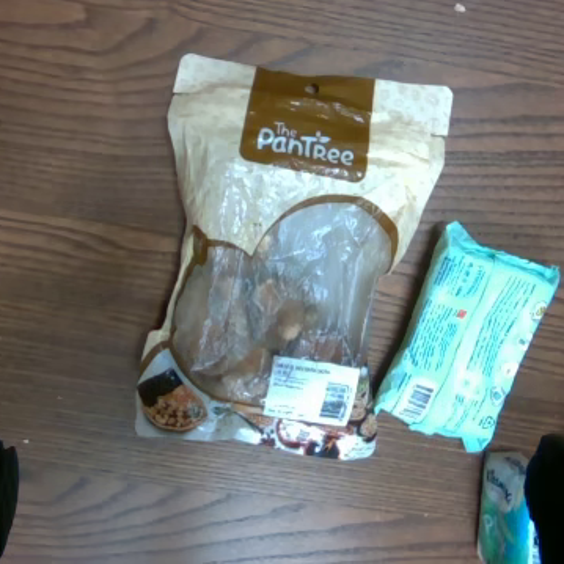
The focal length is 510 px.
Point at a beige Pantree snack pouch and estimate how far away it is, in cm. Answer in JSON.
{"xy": [310, 153], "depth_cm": 28.0}
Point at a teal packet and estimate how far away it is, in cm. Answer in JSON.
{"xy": [489, 289], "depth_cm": 29.2}
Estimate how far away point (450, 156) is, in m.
0.312
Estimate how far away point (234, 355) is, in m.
0.289
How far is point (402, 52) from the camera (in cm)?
30.4
